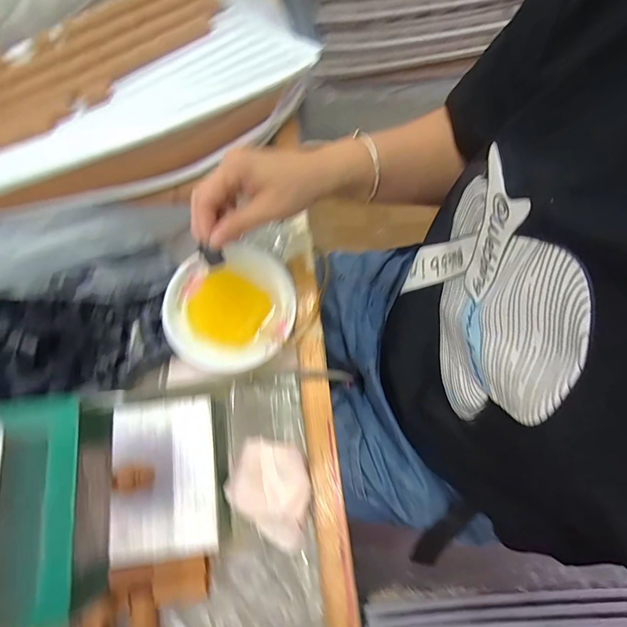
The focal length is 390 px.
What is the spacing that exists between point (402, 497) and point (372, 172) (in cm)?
34.1

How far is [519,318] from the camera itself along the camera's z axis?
0.769 feet

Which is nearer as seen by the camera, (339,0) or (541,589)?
(541,589)

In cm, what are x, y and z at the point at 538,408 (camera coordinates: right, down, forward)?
(12.8, 5.4, 22.2)

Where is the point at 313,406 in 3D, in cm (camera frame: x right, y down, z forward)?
(-0.1, 9.0, 37.9)

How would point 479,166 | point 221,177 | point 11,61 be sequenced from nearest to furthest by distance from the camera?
point 479,166 < point 221,177 < point 11,61

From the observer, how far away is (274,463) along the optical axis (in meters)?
0.368

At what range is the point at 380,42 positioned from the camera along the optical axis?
2.421 ft

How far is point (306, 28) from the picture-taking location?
2.552 ft

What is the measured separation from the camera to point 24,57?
49.0 centimetres

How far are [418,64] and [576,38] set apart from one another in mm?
697

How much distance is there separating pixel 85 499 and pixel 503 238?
0.894 feet

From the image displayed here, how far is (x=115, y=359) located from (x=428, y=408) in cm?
31.4

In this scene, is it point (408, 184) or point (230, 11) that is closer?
point (408, 184)

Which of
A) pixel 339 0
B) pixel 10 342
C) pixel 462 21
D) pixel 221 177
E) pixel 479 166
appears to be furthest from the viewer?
pixel 462 21

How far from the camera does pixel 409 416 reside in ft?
1.283

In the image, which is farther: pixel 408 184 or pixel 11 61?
pixel 11 61

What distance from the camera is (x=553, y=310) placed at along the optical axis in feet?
0.700

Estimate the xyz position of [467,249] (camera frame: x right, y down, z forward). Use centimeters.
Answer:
(11.4, -4.7, 28.9)

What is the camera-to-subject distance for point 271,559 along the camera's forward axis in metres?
0.355

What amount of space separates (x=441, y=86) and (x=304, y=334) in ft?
2.405

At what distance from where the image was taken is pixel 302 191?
32.0 centimetres

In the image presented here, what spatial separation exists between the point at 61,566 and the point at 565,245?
276 mm
